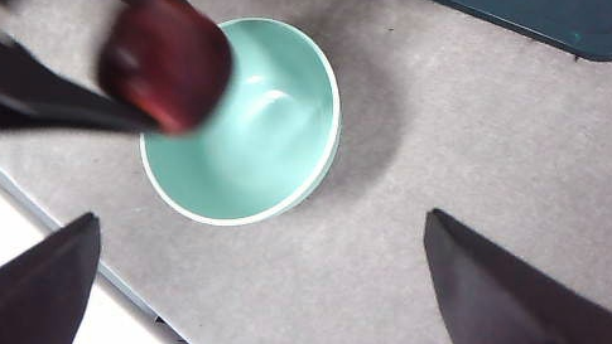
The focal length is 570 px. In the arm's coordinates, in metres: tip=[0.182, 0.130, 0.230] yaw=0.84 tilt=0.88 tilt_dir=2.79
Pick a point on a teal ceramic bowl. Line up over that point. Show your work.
Teal ceramic bowl: at (265, 148)
Spot straight below the gripper: (421, 306)
Gap right in the picture ~ -0.086 m
Gap up in the picture ~ 0.095 m
Picture right, in the arm's axes = (cos(yaw), sin(yaw)) = (cos(0.84), sin(0.84)) = (0.667, 0.745)
Picture up, in the arm's axes = (-sin(yaw), cos(yaw)) = (-0.745, 0.667)
Move = gap right * picture right + gap up * picture up = -0.086 * (0.667, 0.745) + 0.095 * (-0.745, 0.667) = (-0.128, -0.001) m
Target = tip + move = (0.182, 0.130) + (-0.128, -0.001) = (0.054, 0.129) m
Distance to move = sqrt((-0.128)**2 + (-0.001)**2) = 0.128 m
Lined up to begin with (within 0.02 m)? 0.128 >= 0.02, so no
